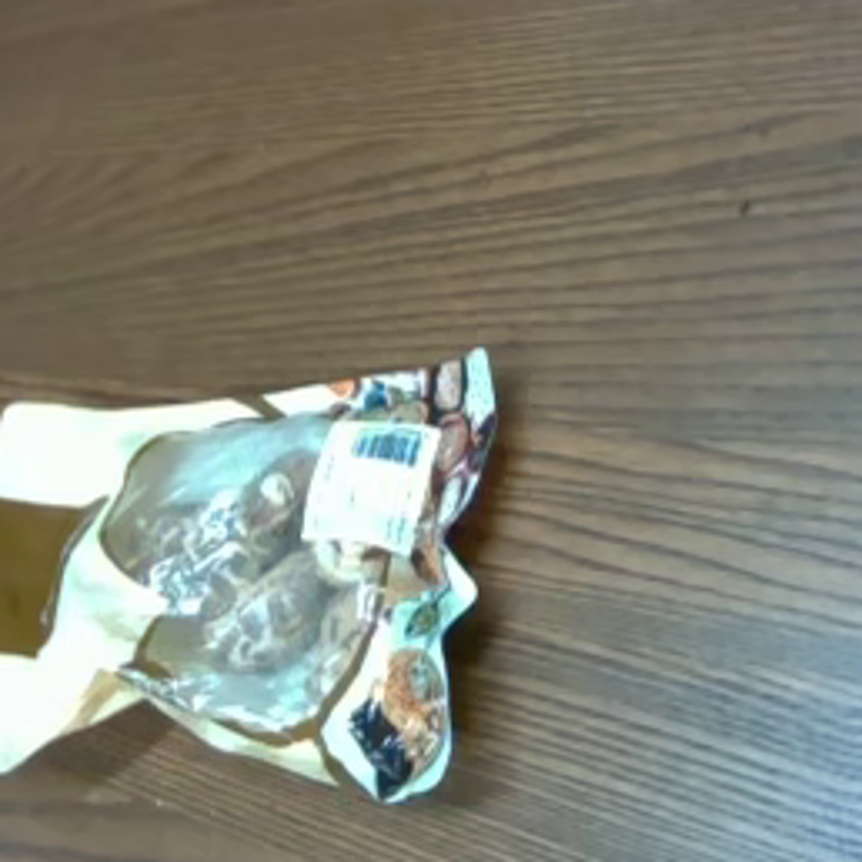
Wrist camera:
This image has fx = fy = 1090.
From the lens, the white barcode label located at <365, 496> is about 36.2 centimetres away.
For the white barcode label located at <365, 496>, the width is 4.0 centimetres.
